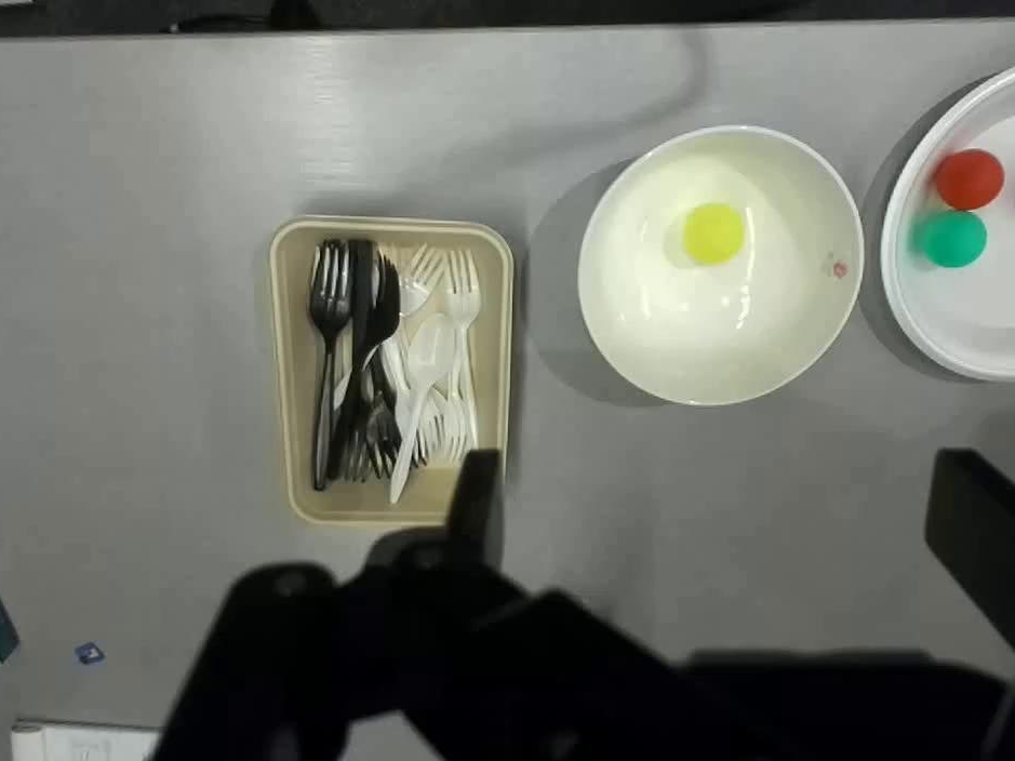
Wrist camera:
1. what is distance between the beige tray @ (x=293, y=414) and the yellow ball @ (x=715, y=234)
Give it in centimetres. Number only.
30.9
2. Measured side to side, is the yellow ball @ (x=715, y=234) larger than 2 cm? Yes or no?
yes
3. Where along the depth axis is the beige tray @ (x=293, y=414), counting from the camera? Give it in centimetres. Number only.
54.2
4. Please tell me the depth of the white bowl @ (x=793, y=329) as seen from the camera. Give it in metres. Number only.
0.540
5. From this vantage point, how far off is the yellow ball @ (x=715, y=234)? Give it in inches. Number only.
20.5
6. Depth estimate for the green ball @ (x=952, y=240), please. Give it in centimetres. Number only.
53.7
